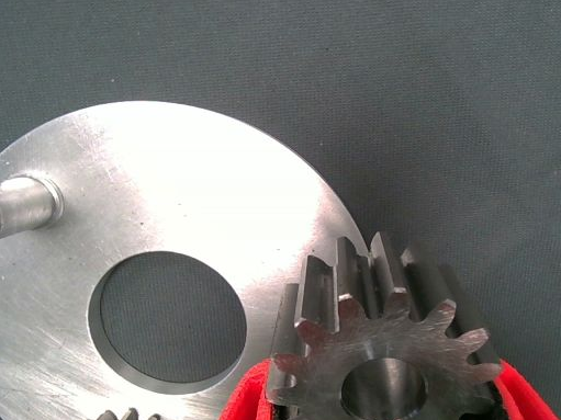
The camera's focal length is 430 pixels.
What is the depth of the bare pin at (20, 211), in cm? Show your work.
Physical size ≈ 1.4 cm
Edges: (13, 177), (24, 231)
Size in pixels = √((24 - 13)² + (231 - 177)²) = 55 px
Depth = focal length × physical size / size in pixels = 430 × 1.4 / 55 = 10.9 cm
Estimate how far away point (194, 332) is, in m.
0.14
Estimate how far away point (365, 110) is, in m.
0.12
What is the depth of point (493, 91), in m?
0.12
